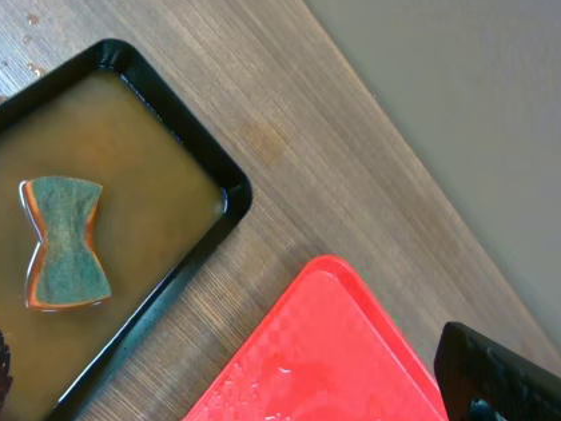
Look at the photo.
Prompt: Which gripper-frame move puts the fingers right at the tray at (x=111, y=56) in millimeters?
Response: left by 94 mm, up by 14 mm, forward by 314 mm

